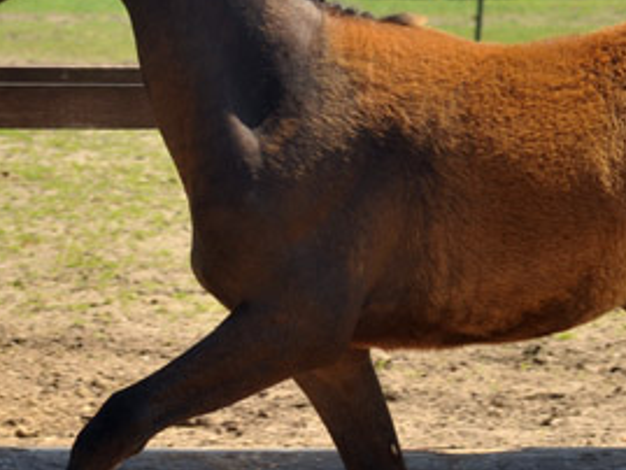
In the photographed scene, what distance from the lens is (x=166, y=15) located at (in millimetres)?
3885

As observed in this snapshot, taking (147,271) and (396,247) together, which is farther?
(147,271)

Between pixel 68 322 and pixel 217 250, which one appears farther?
pixel 68 322

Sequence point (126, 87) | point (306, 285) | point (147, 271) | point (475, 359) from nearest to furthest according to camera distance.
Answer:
point (306, 285) < point (126, 87) < point (475, 359) < point (147, 271)

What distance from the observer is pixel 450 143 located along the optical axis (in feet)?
12.8

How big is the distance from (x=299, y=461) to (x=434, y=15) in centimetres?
2069

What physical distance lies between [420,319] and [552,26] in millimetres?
20700

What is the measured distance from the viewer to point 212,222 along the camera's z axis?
3747 millimetres

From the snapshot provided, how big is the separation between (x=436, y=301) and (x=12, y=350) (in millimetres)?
3837

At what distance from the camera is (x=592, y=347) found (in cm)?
774

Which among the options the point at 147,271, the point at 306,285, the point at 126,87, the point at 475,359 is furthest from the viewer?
the point at 147,271

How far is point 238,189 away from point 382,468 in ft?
2.63

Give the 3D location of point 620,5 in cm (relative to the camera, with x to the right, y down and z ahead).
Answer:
(487, -363, 2767)

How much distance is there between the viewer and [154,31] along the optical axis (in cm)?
389

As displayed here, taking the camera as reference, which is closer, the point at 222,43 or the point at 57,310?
the point at 222,43

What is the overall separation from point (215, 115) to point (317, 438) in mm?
2591

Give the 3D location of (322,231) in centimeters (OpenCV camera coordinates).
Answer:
(2, -1, 376)

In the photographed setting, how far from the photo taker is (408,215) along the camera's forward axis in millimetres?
3864

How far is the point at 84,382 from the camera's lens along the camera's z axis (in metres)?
6.91

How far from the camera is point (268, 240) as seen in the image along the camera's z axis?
372cm

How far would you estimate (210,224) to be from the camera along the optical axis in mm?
3751

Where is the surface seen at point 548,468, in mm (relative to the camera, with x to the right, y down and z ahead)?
(651, 648, 4816)

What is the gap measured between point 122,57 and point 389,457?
1531 cm
